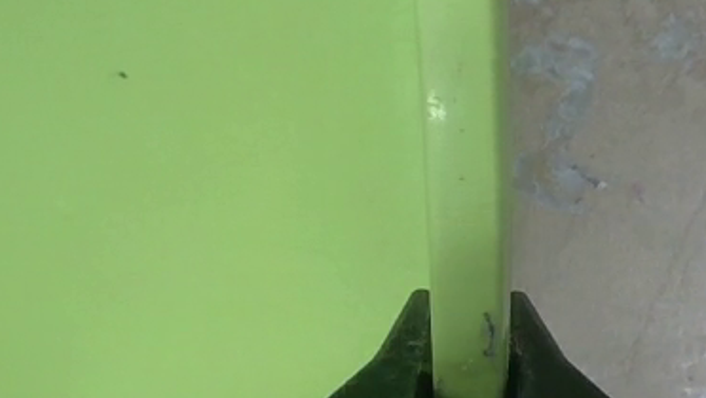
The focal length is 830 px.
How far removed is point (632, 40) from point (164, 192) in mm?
154

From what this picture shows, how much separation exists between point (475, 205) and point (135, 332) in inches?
6.16

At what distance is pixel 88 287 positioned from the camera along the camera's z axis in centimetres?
23.2

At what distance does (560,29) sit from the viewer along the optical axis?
0.266 metres

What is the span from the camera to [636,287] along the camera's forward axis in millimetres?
271

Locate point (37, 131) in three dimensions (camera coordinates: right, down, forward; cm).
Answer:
(-7.8, -1.7, 22.2)

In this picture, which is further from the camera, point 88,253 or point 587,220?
point 587,220

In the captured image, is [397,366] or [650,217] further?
[650,217]

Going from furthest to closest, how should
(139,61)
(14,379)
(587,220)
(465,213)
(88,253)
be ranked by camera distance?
(587,220), (14,379), (88,253), (139,61), (465,213)

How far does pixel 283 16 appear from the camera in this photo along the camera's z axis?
0.188m

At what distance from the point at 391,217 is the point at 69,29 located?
3.53 inches

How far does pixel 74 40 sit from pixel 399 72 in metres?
0.081

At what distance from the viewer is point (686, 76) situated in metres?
0.259

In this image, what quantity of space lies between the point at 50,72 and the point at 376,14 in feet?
0.283

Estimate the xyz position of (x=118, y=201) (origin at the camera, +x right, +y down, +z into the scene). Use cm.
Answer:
(-5.8, 0.1, 21.9)

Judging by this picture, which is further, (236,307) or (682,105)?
(682,105)

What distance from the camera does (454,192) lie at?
95mm

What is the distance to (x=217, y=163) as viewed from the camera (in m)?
0.205

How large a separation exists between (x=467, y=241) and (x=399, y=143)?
0.305 ft

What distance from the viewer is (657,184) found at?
0.871ft

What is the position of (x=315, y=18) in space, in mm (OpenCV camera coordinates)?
(-7, -40, 186)

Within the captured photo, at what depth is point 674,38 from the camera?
258 mm

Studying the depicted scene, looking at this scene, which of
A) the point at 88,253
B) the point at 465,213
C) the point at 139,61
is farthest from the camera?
the point at 88,253
